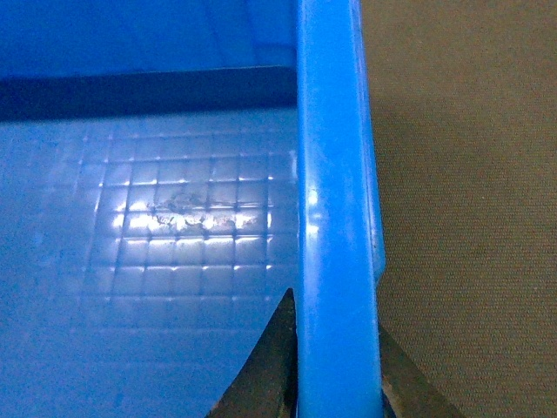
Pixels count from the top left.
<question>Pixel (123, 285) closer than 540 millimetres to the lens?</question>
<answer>yes</answer>
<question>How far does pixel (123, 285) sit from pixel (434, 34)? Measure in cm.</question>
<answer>33.9</answer>
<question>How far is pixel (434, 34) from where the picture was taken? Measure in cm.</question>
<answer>32.1</answer>
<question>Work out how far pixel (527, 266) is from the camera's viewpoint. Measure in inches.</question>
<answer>9.2</answer>
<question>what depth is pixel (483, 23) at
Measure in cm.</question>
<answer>32.1</answer>
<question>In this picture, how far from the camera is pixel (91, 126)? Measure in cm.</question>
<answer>29.0</answer>
